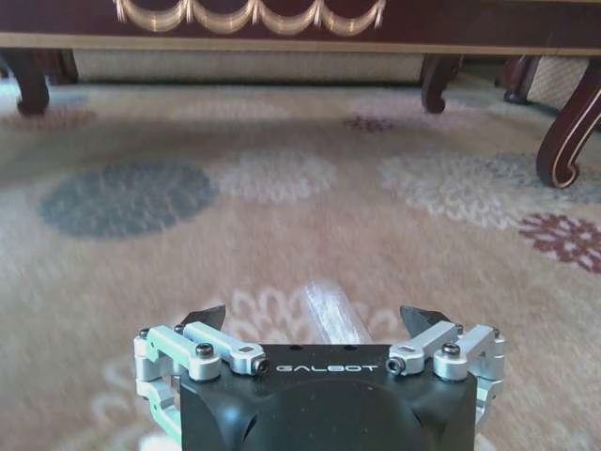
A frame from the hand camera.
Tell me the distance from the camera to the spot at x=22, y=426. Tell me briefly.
Roughly 382 millimetres.
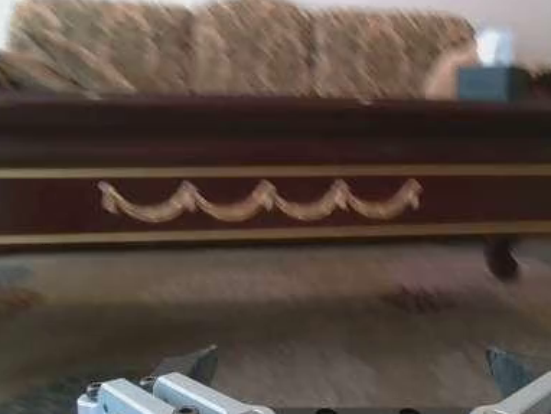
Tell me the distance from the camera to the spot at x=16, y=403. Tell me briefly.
Roughly 983 millimetres.
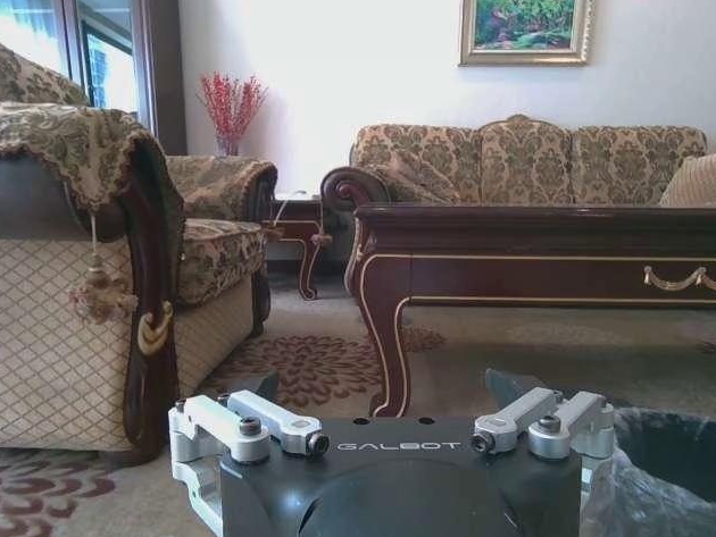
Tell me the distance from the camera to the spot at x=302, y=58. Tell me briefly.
Roughly 2904 millimetres.
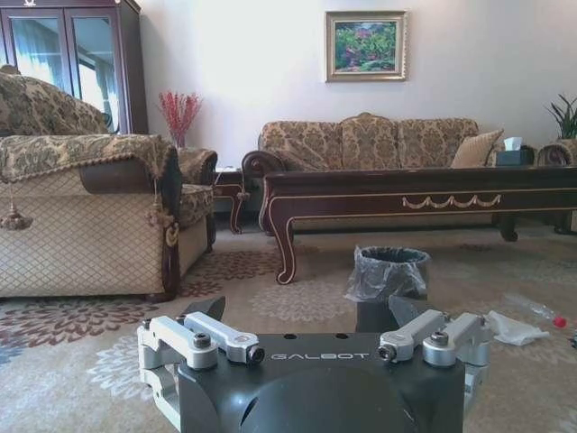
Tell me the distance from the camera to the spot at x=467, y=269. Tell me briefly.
Roughly 1799 millimetres.
